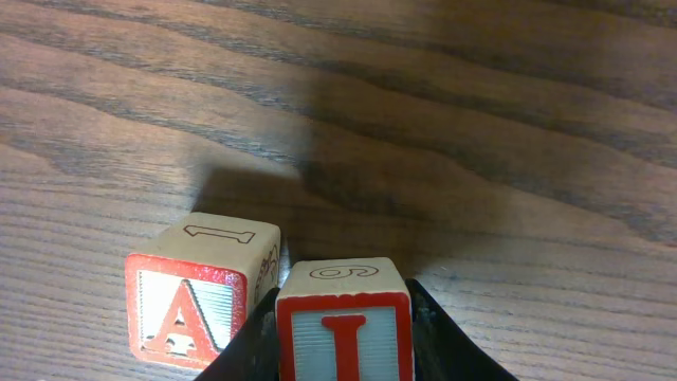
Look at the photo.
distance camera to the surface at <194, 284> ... 3.1in
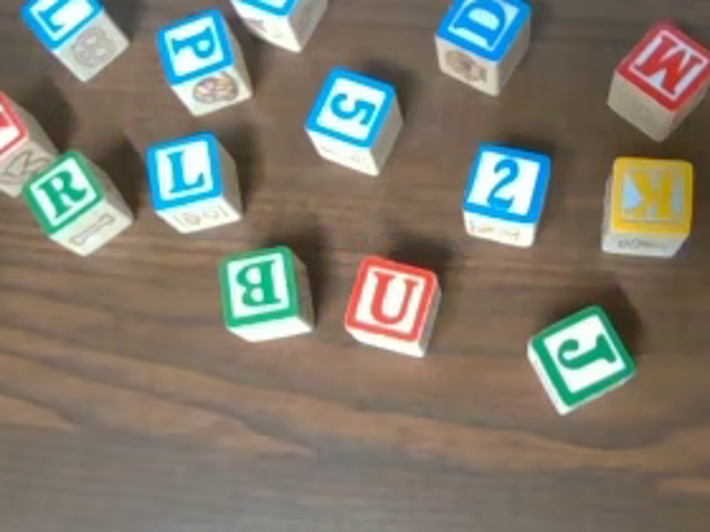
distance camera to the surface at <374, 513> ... 13.0in
